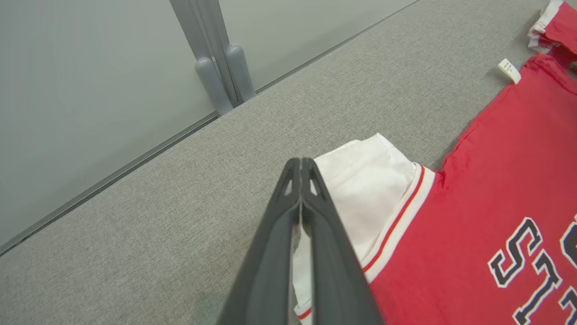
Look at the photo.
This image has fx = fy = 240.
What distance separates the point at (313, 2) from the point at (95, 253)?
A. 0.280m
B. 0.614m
B
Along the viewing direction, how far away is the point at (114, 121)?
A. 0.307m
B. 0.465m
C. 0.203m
B
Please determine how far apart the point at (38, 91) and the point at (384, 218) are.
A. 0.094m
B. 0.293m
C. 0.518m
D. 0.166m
C
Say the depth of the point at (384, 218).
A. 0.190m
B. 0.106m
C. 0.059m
A
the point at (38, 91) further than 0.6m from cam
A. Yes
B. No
B
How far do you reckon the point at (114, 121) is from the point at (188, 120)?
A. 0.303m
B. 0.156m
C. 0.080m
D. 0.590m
B
